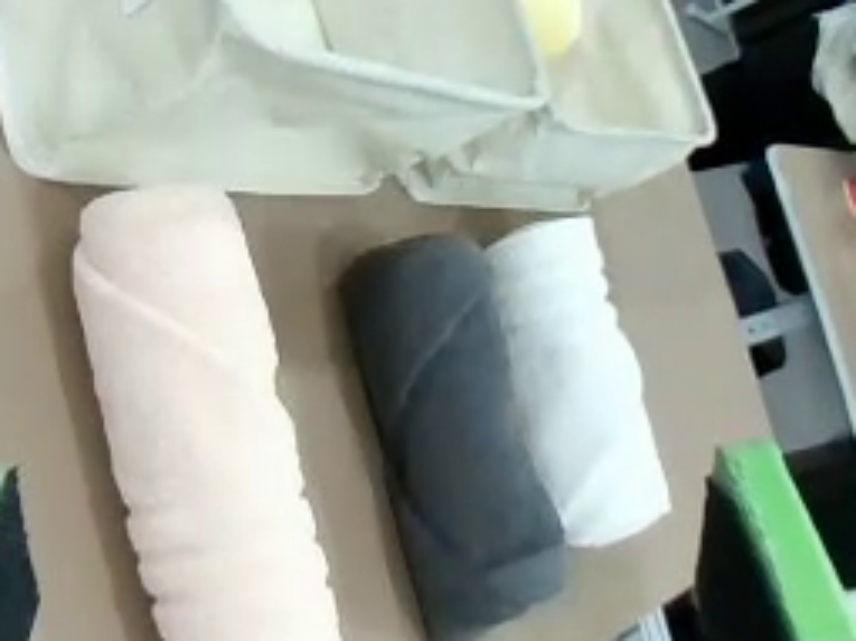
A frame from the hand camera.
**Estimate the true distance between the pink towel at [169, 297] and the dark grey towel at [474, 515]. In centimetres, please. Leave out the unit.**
22.0

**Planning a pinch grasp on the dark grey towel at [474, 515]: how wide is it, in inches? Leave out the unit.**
2.9

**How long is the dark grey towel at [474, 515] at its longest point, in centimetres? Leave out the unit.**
20.8

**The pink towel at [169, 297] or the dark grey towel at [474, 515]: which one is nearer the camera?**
pink towel

